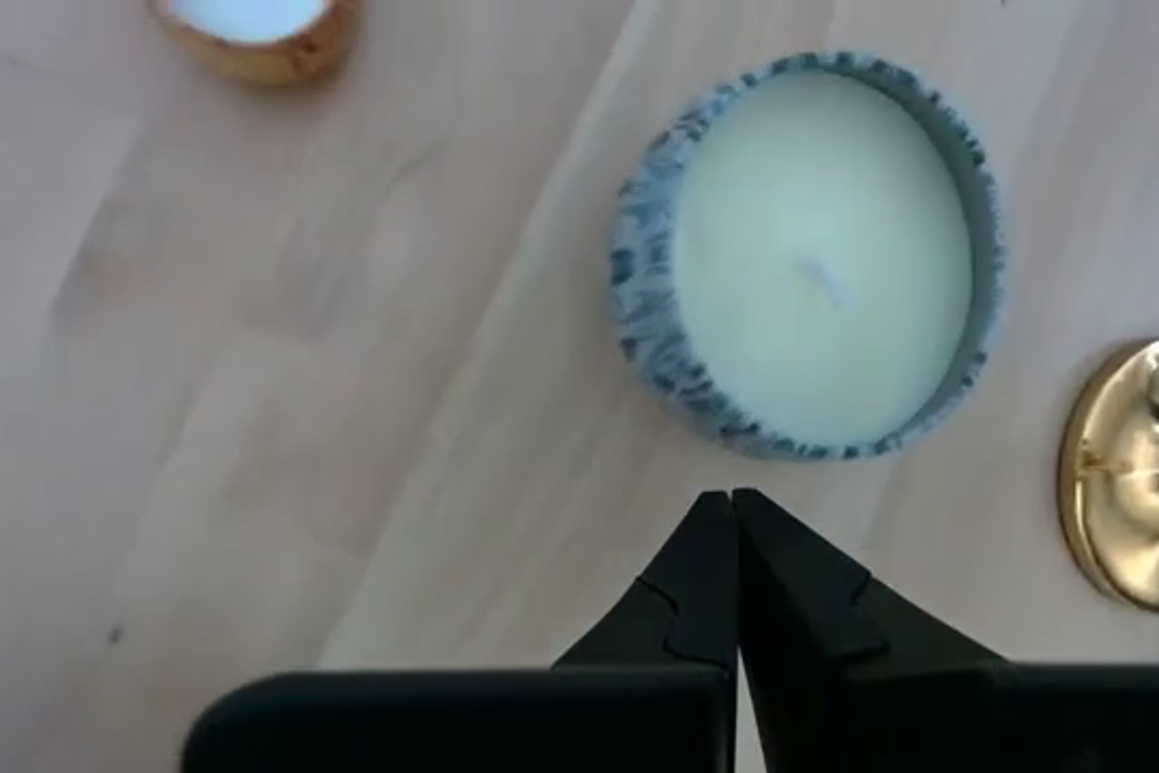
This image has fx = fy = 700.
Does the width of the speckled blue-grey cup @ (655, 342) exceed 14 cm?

no

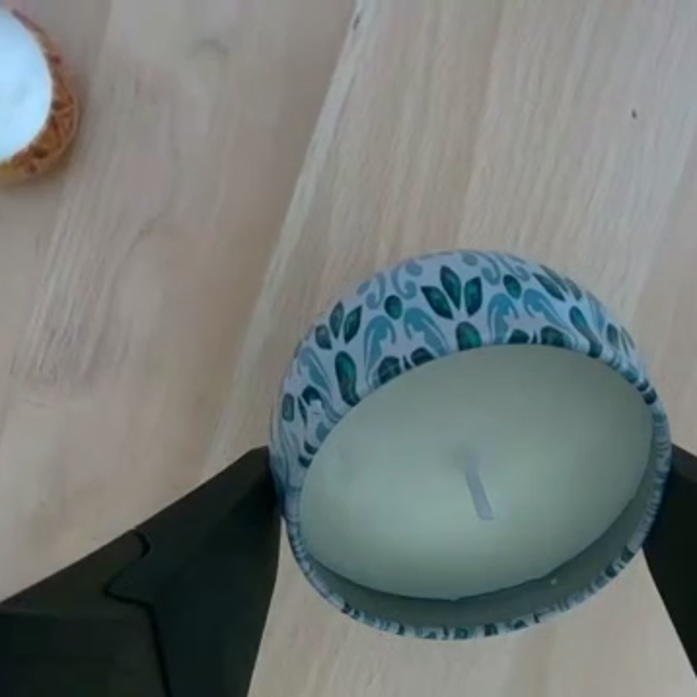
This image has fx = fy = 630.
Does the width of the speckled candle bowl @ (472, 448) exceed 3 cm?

yes

